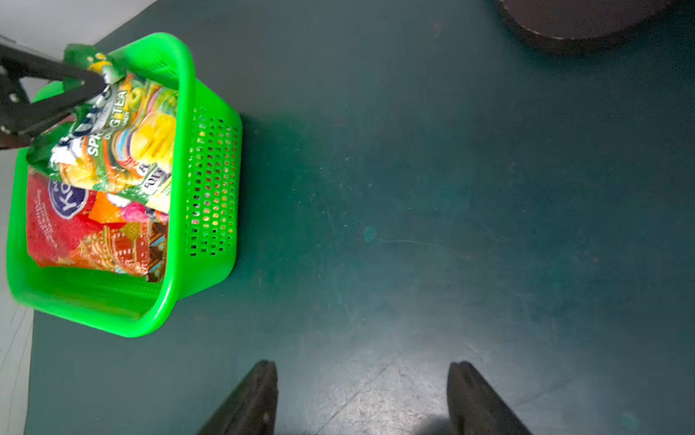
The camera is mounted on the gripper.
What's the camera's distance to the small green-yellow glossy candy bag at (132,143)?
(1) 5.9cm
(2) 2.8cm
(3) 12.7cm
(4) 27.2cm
4
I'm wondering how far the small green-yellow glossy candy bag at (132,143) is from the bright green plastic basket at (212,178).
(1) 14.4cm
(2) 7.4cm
2
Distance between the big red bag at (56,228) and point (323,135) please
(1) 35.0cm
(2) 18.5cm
1
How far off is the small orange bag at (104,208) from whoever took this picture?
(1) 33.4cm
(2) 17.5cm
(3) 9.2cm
1
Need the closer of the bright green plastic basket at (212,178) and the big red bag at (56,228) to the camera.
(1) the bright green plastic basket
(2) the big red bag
1
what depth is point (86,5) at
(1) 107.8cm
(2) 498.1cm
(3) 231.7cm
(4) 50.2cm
4
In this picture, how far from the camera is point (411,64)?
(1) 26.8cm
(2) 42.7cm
1
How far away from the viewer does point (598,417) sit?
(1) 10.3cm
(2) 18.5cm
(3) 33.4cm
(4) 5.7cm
2
